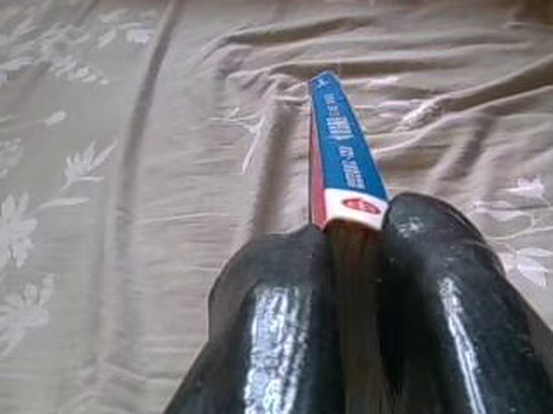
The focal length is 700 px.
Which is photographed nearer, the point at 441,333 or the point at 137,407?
the point at 441,333

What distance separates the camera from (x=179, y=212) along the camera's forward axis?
1.922 feet

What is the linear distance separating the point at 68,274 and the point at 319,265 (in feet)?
1.729

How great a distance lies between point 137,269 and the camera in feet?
1.802

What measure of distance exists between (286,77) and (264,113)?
2.17 inches

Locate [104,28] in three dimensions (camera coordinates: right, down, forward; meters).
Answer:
(-0.207, -0.216, 0.856)

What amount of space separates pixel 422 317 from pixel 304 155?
20.73 inches

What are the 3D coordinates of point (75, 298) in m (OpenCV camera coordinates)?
(-0.154, 0.071, 0.546)

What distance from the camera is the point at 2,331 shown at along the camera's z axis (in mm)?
544

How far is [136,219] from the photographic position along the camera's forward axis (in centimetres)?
59.3

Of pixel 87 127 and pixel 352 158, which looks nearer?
pixel 352 158

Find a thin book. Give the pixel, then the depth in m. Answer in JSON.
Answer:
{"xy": [344, 155], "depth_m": 0.113}

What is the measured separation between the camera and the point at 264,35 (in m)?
0.737

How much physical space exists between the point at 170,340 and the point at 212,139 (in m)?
0.218

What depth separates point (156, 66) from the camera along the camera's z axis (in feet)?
2.485

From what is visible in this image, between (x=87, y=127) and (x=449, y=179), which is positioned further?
(x=87, y=127)

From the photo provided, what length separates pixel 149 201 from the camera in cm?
60.5

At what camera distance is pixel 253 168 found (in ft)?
1.957
